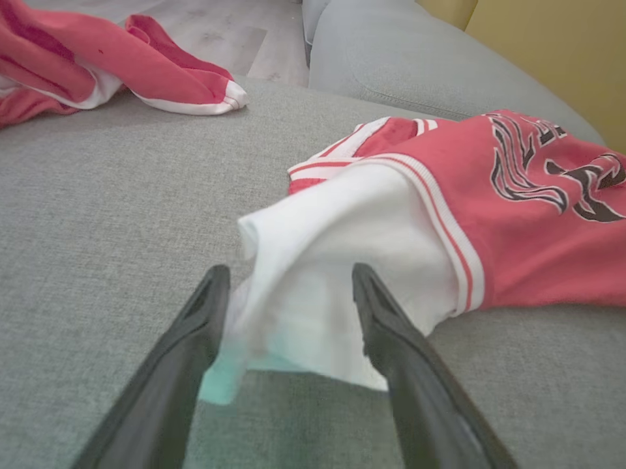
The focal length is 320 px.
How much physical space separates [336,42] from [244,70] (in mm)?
768

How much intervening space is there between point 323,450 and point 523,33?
4.398 ft

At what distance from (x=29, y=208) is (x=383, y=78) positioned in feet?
1.83

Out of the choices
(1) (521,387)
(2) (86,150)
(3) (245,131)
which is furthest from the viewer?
(3) (245,131)

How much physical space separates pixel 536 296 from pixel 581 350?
3.3 centimetres

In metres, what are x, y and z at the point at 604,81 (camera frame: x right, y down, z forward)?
(0.652, -0.342, 0.737)

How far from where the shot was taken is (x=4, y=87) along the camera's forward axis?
0.597 ft

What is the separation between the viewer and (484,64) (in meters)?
0.75

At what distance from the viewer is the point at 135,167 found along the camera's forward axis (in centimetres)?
18.3

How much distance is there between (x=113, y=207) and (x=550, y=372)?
230mm

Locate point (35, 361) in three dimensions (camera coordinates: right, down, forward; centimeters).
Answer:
(-10.1, 4.6, 10.4)

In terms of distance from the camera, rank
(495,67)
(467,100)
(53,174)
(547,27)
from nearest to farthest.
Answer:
(53,174) → (467,100) → (495,67) → (547,27)

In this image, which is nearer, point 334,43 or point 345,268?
point 345,268

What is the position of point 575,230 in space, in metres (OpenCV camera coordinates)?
(0.158, -0.002, 0.198)

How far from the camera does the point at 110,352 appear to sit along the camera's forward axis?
11.2cm

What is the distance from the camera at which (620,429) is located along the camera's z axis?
14.1 centimetres

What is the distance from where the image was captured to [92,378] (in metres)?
0.10

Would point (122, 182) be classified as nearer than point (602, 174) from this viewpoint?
Yes

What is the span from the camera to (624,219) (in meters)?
0.21

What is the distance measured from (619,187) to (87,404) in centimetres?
37.2

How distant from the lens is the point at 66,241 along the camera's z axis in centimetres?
13.8

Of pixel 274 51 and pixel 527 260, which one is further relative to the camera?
pixel 274 51

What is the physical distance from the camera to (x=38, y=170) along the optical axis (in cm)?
16.5
